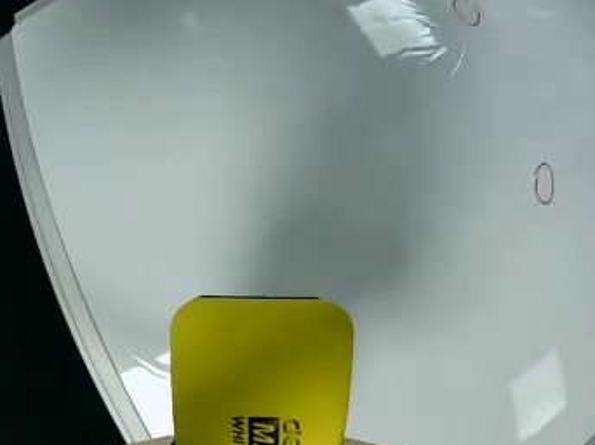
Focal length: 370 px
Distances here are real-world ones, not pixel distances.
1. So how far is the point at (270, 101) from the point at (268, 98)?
0.3 centimetres
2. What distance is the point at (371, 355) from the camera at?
21.0 centimetres
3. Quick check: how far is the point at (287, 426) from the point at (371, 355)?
14.0 centimetres
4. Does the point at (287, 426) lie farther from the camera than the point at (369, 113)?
no
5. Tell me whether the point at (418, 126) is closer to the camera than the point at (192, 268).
no
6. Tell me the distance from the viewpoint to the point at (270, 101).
22.5 centimetres
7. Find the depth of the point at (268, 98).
22.6 centimetres
